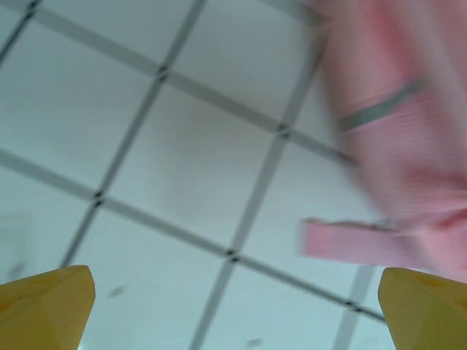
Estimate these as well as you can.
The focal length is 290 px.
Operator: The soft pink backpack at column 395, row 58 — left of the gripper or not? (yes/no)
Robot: No
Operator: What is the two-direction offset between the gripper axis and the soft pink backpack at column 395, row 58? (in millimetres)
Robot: 97 millimetres to the right, 59 millimetres up
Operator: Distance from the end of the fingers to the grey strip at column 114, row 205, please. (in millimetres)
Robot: 131 millimetres
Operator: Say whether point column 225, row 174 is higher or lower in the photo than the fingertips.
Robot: Higher
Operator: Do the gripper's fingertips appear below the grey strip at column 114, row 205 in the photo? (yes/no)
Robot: Yes
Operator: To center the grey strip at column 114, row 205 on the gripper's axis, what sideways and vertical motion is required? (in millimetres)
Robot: 82 millimetres to the left, 32 millimetres down
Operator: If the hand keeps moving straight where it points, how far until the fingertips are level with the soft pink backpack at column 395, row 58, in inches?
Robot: 4.7 inches
